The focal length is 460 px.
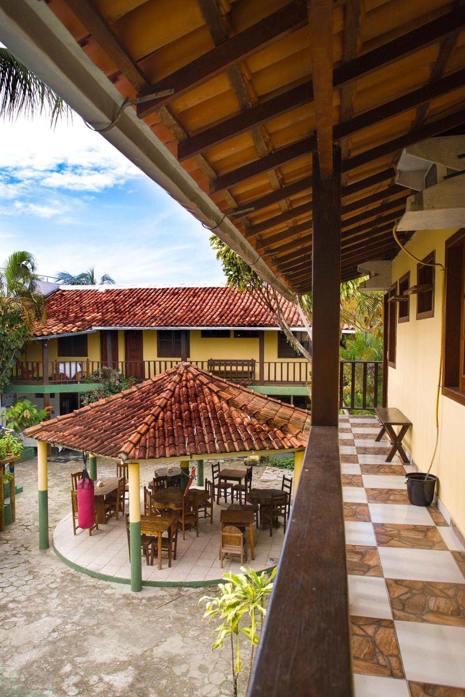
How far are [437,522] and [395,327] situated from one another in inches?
199

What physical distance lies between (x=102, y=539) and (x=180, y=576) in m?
2.55

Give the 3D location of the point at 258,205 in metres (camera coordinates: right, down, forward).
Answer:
(0.19, -1.06, 3.38)

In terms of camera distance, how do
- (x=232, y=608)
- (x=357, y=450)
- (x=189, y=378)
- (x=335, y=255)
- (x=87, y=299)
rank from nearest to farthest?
(x=335, y=255)
(x=232, y=608)
(x=357, y=450)
(x=189, y=378)
(x=87, y=299)

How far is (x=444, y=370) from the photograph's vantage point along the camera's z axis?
4.51m

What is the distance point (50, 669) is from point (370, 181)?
23.5 ft

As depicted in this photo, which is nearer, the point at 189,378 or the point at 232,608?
the point at 232,608

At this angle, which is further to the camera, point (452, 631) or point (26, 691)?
point (26, 691)

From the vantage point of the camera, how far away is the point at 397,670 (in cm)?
248

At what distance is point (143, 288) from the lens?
23.1 meters

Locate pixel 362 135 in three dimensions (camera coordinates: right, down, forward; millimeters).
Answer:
(864, -1413, 3016)

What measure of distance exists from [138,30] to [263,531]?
10.3m

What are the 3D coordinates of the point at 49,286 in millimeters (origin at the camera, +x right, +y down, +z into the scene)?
(-9820, -3320, 24406)

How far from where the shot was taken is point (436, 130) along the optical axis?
3.01 m

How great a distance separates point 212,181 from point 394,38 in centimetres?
121

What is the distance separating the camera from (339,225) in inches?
108

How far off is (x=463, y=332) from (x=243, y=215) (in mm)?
2406

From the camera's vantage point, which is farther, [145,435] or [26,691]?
[145,435]

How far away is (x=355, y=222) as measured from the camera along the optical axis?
500cm

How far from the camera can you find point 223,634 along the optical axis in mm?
4883

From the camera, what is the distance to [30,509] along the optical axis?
41.4ft

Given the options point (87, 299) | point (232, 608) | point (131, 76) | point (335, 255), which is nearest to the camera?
point (131, 76)

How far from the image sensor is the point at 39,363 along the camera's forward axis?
1914cm
